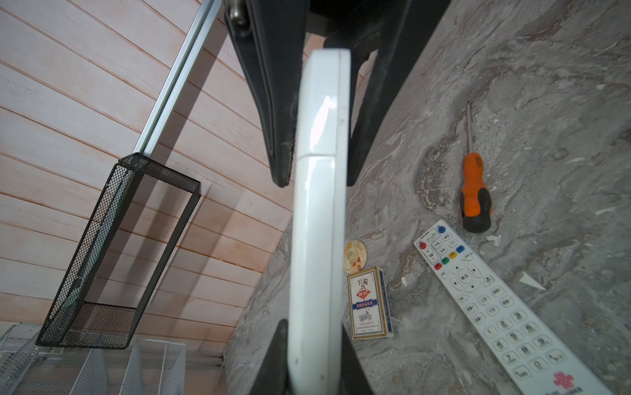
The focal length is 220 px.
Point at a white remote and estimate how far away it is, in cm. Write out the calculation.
Pixel: (546, 371)
Opposite edges: (486, 343), (525, 305)
Size in the image = sqrt((525 - 486)**2 + (343 - 305)**2) = 54 px
Actual size ~ 4.8 cm
Distance = focal length * actual size / size in the image = 220 * 4.8 / 54 = 19.6 cm
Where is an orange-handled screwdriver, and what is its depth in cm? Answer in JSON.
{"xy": [474, 195], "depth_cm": 25.9}
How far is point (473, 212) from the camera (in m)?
0.253
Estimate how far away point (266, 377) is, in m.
0.064
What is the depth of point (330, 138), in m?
0.067
